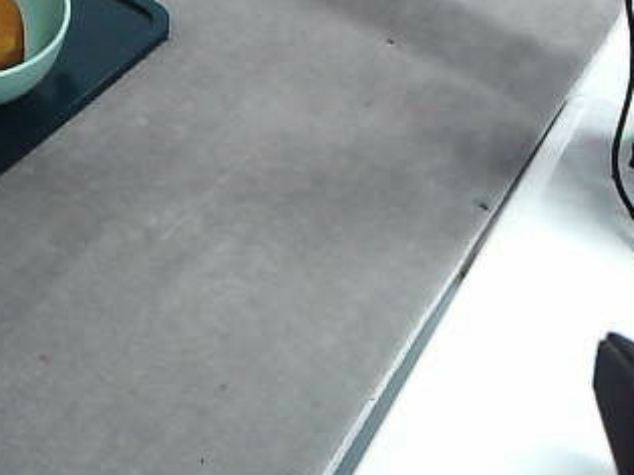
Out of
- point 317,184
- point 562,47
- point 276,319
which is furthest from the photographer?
point 562,47

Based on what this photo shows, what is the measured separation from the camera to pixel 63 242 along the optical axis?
0.505 metres

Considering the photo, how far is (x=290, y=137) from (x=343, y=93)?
6.0cm

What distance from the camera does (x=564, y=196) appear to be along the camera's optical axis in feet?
1.921

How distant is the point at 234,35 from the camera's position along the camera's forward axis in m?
0.640

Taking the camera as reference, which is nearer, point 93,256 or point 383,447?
point 383,447

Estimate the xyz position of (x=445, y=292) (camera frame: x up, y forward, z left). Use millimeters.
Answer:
(-31, 531, -73)

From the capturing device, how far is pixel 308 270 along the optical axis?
1.706 ft

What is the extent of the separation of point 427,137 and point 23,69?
26.1 centimetres

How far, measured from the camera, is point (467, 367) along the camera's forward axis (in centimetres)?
49.7

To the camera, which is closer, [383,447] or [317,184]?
[383,447]

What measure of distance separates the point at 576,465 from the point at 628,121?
271mm

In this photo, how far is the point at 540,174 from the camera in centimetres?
59.6

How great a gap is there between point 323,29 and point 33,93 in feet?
0.709

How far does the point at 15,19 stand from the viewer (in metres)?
0.537

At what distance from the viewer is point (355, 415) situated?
0.471 m

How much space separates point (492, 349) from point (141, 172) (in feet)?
0.742

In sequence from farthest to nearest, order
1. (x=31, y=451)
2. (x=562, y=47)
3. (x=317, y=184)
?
1. (x=562, y=47)
2. (x=317, y=184)
3. (x=31, y=451)

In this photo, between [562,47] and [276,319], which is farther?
[562,47]

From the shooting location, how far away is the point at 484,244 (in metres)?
0.560

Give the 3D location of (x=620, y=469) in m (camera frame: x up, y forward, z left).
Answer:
(-0.029, 0.120, -0.037)

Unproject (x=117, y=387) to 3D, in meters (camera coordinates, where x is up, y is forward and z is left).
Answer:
(-0.074, 0.458, 0.099)

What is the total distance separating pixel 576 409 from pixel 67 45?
0.387 m
